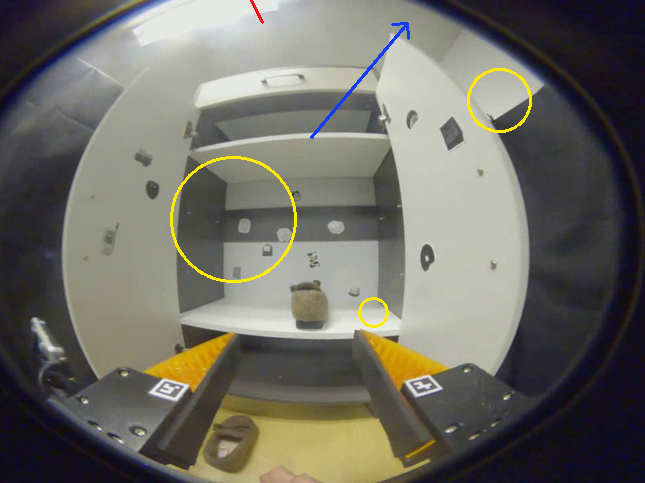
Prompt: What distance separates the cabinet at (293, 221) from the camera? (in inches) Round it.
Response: 27 in

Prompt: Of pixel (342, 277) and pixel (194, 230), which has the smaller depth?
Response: pixel (194, 230)

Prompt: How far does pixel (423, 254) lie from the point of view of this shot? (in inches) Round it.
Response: 12 in

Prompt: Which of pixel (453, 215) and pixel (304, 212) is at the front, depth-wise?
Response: pixel (453, 215)

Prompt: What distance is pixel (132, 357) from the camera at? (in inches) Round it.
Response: 8 in

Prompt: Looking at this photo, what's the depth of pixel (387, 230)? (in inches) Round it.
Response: 22 in

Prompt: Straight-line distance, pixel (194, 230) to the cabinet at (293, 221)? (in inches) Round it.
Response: 12 in

